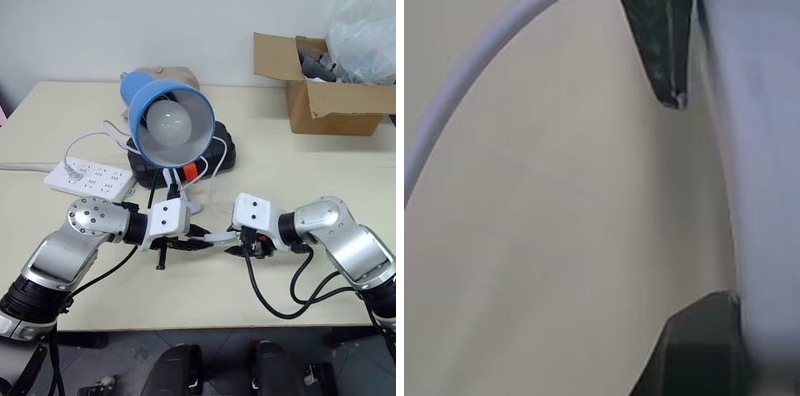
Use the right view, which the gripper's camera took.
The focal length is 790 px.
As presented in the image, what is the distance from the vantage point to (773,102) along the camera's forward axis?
8.4 cm

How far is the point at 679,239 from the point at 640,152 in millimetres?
27

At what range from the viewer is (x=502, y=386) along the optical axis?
17.6 cm

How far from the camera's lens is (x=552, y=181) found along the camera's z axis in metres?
0.199

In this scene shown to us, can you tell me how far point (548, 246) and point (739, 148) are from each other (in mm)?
113

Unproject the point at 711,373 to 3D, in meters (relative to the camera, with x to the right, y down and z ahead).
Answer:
(0.010, 0.016, 0.072)

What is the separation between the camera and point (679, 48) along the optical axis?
0.097 metres

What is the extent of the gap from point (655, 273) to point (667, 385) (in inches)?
4.16

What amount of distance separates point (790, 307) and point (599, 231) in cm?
11.6

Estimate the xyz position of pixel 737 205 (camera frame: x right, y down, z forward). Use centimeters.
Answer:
(1.4, 0.1, 8.0)

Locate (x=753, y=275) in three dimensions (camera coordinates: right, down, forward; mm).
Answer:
(15, 8, 75)

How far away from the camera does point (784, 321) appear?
72 mm

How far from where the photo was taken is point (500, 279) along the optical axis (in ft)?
0.624

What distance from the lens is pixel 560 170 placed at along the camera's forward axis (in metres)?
0.199

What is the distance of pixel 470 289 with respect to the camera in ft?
0.629

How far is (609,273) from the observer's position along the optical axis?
0.181m

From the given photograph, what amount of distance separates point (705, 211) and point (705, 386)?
11.1 cm
